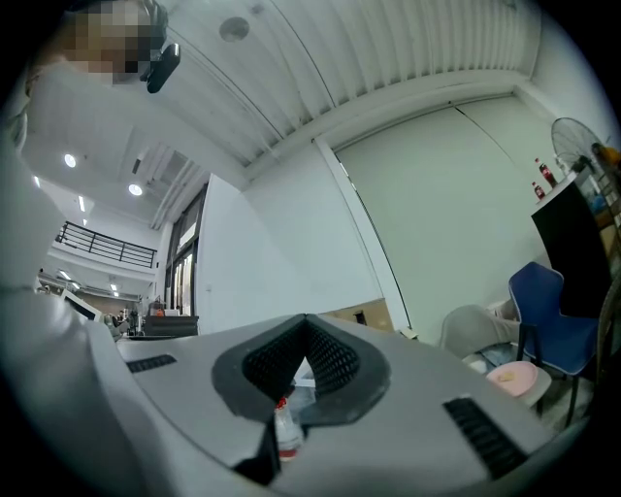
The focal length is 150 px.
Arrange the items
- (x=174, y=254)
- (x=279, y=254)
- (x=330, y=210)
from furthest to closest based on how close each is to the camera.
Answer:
(x=174, y=254) > (x=279, y=254) > (x=330, y=210)

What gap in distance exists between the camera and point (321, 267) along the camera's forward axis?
41.54 inches

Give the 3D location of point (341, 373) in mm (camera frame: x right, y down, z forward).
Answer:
(17, 68, 63)

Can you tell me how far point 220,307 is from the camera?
4.900 ft

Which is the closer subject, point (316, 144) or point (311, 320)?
point (311, 320)

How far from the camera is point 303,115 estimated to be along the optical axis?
1.393 m

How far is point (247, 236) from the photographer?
1.544 meters

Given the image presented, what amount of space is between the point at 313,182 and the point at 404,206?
0.822m

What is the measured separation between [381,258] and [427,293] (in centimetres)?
45.4

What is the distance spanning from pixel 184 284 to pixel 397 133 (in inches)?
188.98

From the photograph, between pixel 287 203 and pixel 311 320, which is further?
pixel 287 203

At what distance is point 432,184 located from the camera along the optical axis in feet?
3.177

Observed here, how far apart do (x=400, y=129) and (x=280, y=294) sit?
2.083 meters

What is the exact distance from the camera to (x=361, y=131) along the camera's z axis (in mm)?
1370

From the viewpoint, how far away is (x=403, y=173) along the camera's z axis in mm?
1108

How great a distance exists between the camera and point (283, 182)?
1.502m

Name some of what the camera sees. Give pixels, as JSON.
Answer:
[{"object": "clear red-capped bottle", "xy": [284, 434]}]

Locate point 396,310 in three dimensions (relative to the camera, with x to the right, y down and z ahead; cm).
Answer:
(49.9, 36.6, 73.3)
